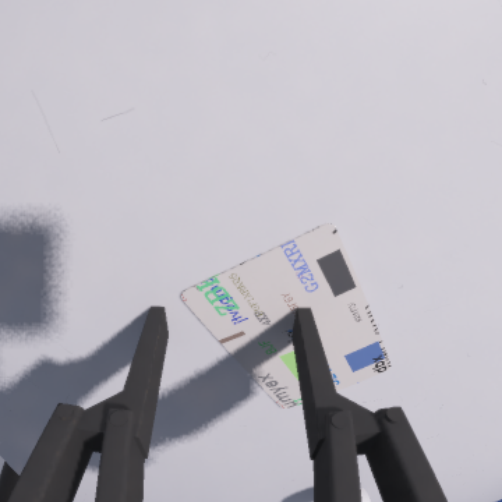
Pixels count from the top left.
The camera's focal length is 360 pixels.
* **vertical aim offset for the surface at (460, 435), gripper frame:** 14.2 cm down
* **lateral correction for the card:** right
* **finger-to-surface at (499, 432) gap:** 28.6 cm
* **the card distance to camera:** 11.7 cm
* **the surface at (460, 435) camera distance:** 20.0 cm
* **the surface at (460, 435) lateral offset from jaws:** 17.3 cm right
